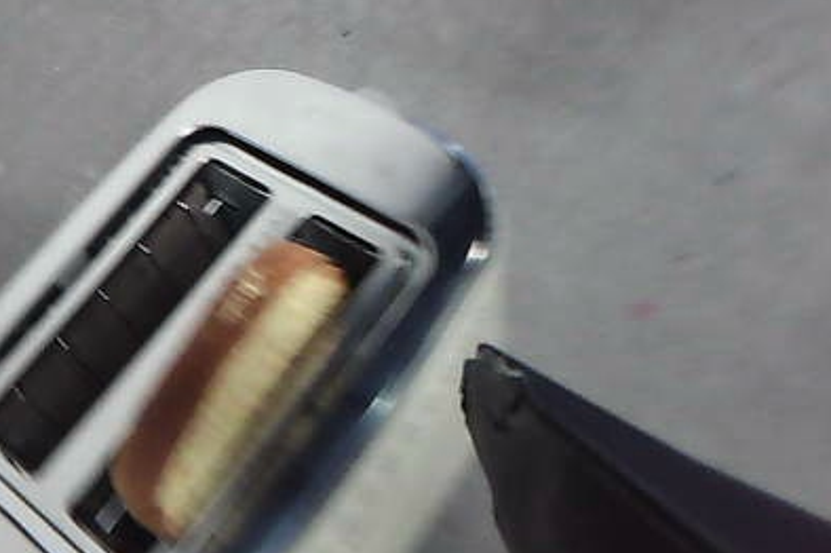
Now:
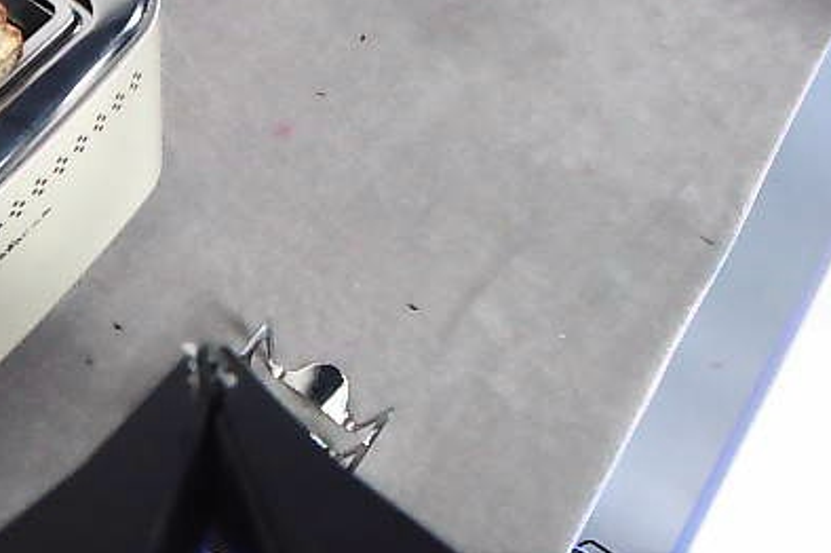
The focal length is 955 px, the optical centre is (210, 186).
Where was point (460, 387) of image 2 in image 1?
out of view
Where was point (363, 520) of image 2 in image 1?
on the gripper
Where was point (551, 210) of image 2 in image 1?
out of view
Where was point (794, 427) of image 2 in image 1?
out of view
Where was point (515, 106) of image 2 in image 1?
out of view
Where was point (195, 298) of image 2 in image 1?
hidden
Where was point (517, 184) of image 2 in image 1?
out of view
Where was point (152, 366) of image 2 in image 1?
out of view
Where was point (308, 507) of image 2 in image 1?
on the gripper
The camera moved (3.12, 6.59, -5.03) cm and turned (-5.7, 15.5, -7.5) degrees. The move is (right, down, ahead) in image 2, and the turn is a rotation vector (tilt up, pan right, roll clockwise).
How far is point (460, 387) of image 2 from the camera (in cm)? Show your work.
Match in image 1: out of view, so can't triangulate
Depth by eye ~ 52.0 cm
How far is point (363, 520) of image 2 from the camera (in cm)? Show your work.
Match in image 1: it moves with the camera, so can't triangulate
Depth by eye ~ 8.5 cm
